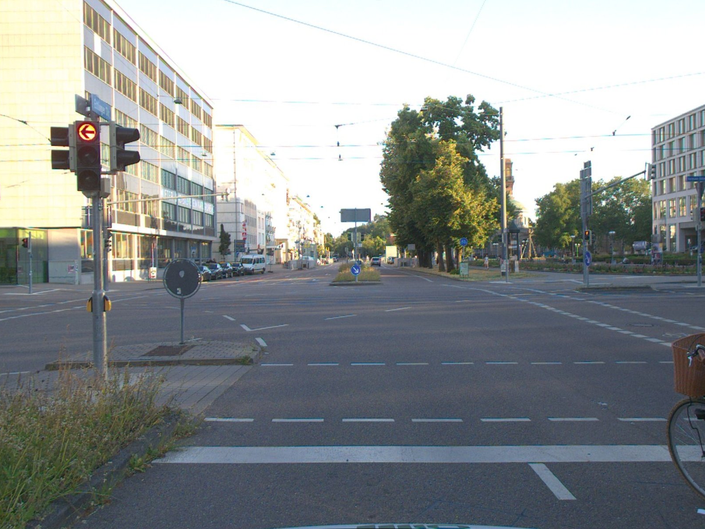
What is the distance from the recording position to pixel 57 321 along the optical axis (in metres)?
20.0

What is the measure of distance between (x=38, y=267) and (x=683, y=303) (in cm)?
4567

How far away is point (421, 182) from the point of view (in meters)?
64.7

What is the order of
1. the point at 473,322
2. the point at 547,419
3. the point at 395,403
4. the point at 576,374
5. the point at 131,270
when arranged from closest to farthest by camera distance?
the point at 547,419 < the point at 395,403 < the point at 576,374 < the point at 473,322 < the point at 131,270

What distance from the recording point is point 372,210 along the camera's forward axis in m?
47.4

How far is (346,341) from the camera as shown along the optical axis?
13.9 m

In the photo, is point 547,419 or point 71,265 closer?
point 547,419

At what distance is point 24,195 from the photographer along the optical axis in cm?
5428

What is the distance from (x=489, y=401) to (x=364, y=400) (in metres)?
1.43

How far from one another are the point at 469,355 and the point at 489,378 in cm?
228

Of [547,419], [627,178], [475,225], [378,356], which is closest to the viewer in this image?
[547,419]

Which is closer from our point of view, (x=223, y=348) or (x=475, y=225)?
(x=223, y=348)

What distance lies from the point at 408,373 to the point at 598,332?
6.65 m

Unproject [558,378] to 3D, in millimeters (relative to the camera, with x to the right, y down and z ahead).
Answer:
(2765, 1453, 9459)

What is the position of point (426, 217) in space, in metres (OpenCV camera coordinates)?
(6.74, -4.11, 64.42)

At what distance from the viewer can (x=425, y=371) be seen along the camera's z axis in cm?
1021

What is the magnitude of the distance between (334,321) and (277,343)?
14.9ft

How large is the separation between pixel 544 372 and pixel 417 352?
279 centimetres

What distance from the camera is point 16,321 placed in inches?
810

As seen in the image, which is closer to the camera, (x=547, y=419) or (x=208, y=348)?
(x=547, y=419)

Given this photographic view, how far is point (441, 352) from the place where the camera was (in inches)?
483

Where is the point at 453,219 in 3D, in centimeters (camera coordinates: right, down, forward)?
(832, -358, 5862)

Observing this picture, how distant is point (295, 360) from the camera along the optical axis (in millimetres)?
11304
